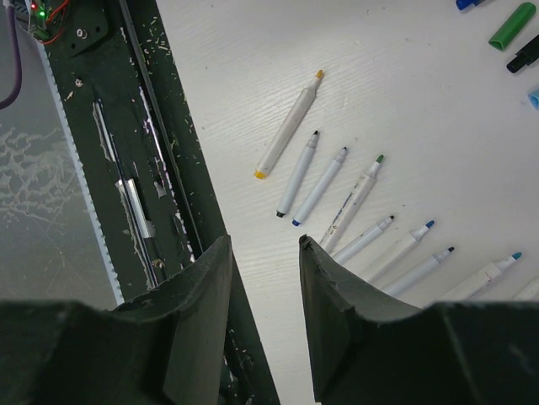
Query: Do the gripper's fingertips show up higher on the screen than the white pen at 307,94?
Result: No.
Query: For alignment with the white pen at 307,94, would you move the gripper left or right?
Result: Right.
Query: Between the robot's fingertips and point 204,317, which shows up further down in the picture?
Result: Point 204,317.
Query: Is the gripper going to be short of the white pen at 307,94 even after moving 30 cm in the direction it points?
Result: No.
